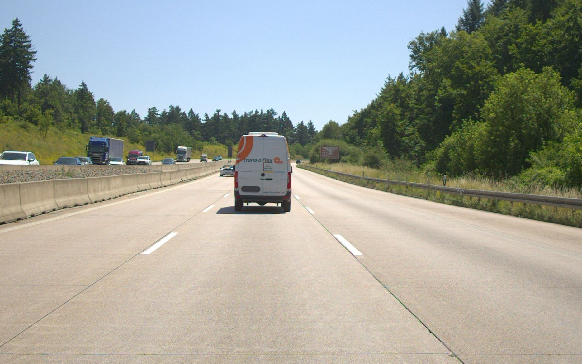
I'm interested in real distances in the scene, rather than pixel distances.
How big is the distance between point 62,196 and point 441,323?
27182 millimetres

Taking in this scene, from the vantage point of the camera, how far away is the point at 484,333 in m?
9.92

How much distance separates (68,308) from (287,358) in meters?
3.71

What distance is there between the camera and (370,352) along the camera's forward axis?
8803mm

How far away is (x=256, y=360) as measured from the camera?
8.57 m

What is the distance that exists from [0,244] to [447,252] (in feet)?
27.6

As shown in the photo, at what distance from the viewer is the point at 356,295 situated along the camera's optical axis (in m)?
12.8

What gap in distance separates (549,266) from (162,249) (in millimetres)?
7049

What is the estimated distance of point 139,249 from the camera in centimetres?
1939

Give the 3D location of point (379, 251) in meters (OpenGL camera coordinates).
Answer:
(1.63, -1.27, -19.65)

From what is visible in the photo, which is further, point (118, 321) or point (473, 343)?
point (118, 321)

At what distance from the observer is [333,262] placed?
17184 mm

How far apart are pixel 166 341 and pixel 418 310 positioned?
332 cm

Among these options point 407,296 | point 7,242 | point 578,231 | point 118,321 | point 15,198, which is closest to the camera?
point 118,321

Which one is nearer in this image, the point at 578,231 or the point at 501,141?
the point at 578,231

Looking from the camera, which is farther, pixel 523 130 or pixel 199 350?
pixel 523 130

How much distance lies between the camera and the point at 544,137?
61.3 meters

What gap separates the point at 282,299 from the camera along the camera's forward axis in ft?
40.4

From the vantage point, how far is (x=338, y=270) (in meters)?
15.9

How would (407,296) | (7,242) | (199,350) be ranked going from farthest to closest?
(7,242), (407,296), (199,350)

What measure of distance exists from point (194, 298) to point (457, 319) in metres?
3.19

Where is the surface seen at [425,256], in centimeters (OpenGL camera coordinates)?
(234, -128, -1857)

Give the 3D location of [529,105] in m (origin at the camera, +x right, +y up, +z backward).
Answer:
(14.14, 4.48, -63.21)
